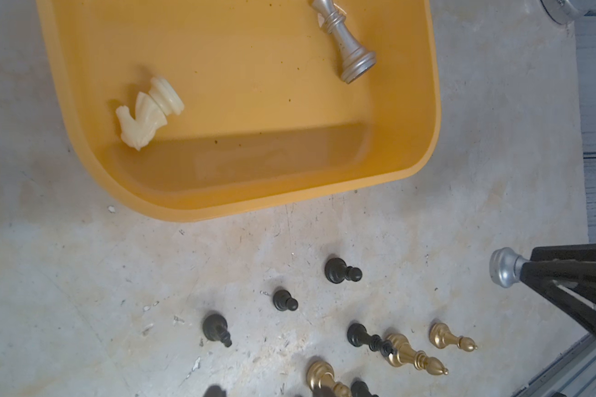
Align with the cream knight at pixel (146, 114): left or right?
Hmm, left.

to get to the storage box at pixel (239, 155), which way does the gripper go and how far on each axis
Go 1.3 cm to the left, 2.5 cm up and 15.9 cm forward.

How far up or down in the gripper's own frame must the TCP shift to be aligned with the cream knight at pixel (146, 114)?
The up/down move of the end effector in its own frame that lines it up with the cream knight at pixel (146, 114) is 5.7 cm up.

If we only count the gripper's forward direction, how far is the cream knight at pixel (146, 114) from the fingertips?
12.9 cm forward.

